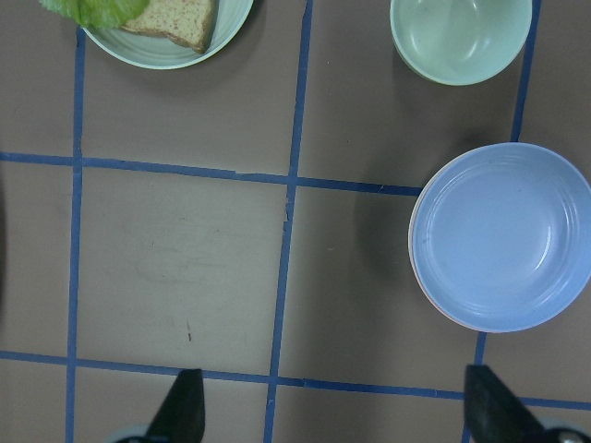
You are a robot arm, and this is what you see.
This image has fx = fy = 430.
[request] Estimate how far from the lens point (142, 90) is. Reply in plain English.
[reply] From where the picture was taken, point (142, 90) is about 474 millimeters away.
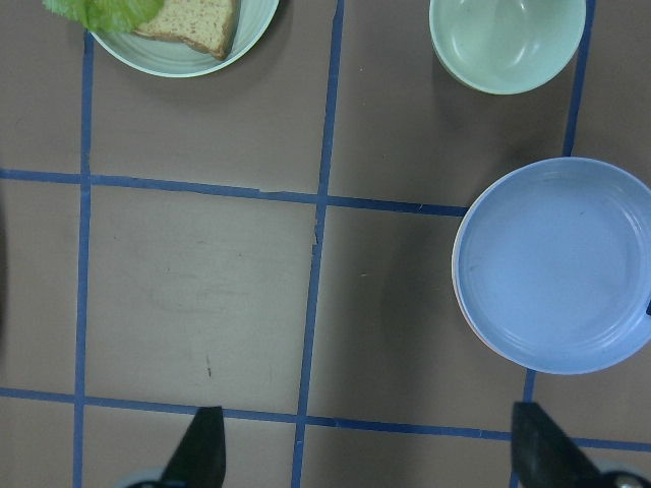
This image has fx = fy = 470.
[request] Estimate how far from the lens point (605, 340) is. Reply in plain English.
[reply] From where the picture was taken, point (605, 340) is about 472 millimeters away.
